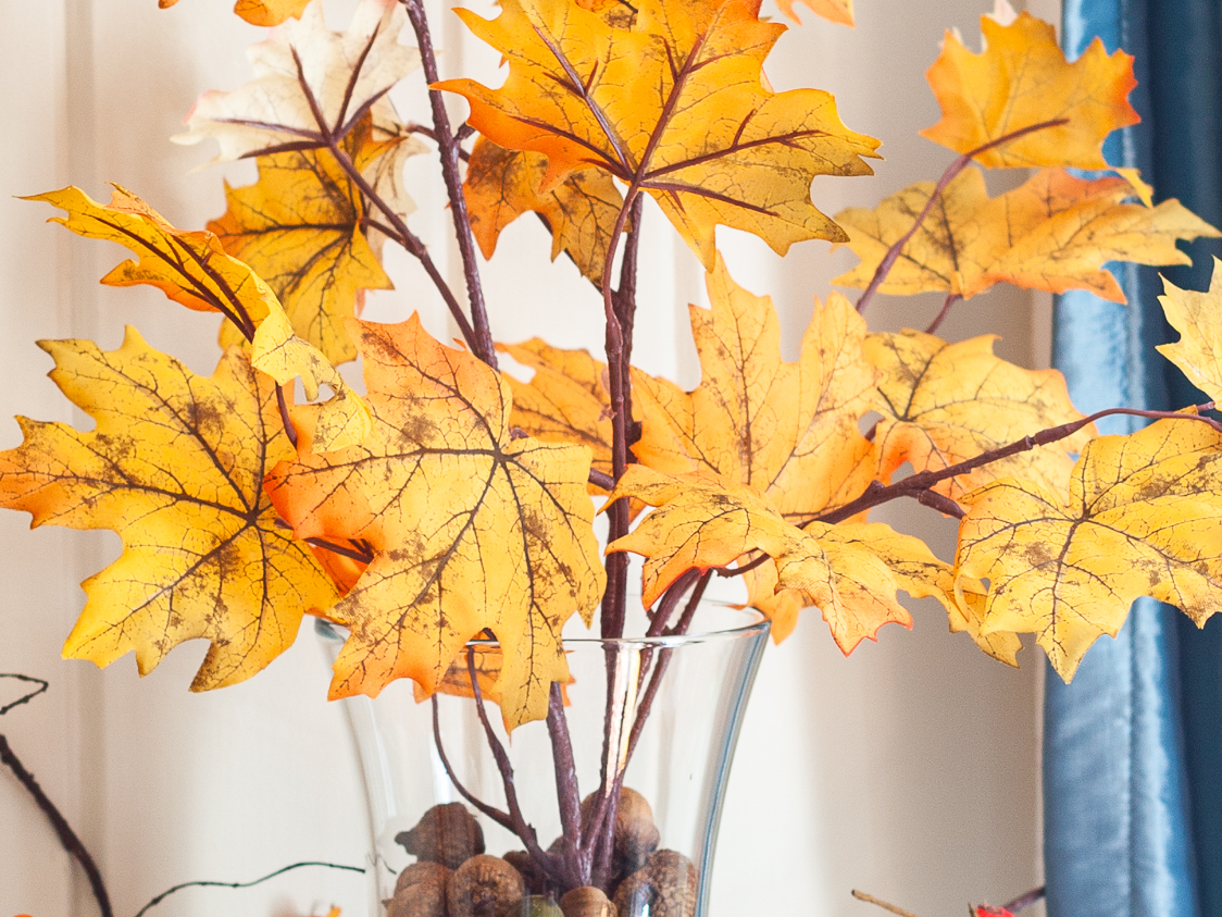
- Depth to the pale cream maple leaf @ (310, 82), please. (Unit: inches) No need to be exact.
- approximately 33 inches
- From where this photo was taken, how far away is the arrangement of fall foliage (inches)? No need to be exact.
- approximately 30 inches
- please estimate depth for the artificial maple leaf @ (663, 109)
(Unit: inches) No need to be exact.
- approximately 30 inches
